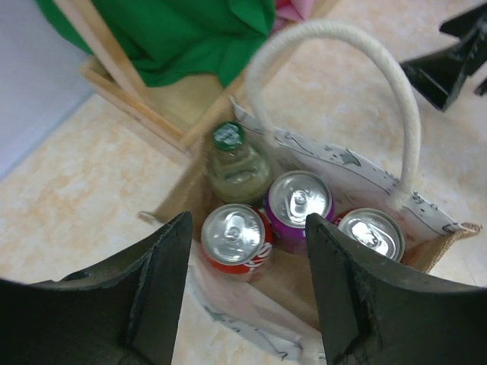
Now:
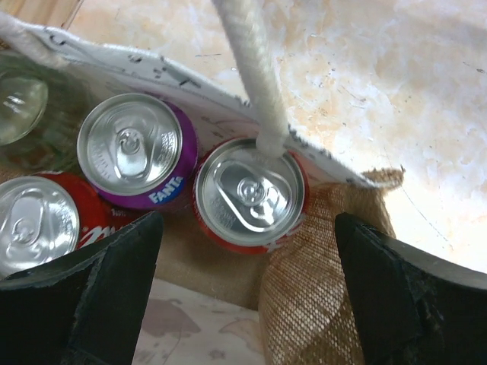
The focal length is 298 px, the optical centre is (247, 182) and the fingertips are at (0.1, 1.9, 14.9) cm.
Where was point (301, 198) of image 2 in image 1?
[401, 252]
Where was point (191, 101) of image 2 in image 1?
[340, 176]
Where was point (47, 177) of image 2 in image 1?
[250, 207]
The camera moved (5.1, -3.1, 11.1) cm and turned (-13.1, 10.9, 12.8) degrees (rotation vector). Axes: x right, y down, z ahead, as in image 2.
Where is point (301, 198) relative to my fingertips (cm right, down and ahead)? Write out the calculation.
In image 1: (401, 252)
Lens distortion: small
With the camera's turn undone = (401, 252) rotated by (13.1, -10.9, -12.8) degrees = (337, 154)
Disparity in y = 154 - 198 = -44 px
Pixels from centre = 154 - 182 = -28 px
Depth = (focal length * move down - pixels from centre * move ahead) / disparity = (298 * (-3.1) - (-28) * 11.1) / (-44) = (-923.8 - (-310.8)) / (-44) = -613 / (-44) = 13.9 cm
Right of the camera = (x - centre x) * depth / focal length = (301 - 247) * 13.9 / 298 = 2.5 cm
Down from the camera = (y - centre y) * depth / focal length = (198 - 182) * 13.9 / 298 = 0.7 cm
Offset = (right, down, depth) - fingertips = (2.5, 0.7, 13.9) - (0.1, 1.9, 14.9) = (2.4, -1.2, -1.0) cm
Between the fingers? maybe
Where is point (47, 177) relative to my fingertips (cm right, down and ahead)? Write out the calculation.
In image 1: (250, 207)
Lens distortion: small
With the camera's turn undone = (250, 207) rotated by (13.1, -10.9, -12.8) degrees = (191, 144)
Disparity in x = 191 - 47 = 144 px
Pixels from centre = 191 - 247 = -56 px
Depth = (focal length * move right - pixels from centre * move ahead) / disparity = (298 * 5.1 - (-56) * 11.1) / 144 = (1519.8 - (-621.6)) / 144 = 2141.4 / 144 = 14.9 cm
Right of the camera = (x - centre x) * depth / focal length = (47 - 247) * 14.9 / 298 = -10.0 cm
Down from the camera = (y - centre y) * depth / focal length = (177 - 182) * 14.9 / 298 = -0.2 cm
Offset = (right, down, depth) - fingertips = (-10.0, -0.2, 14.9) - (0.1, 1.9, 14.9) = (-10.1, -2.1, 0.0) cm
Between the fingers? no
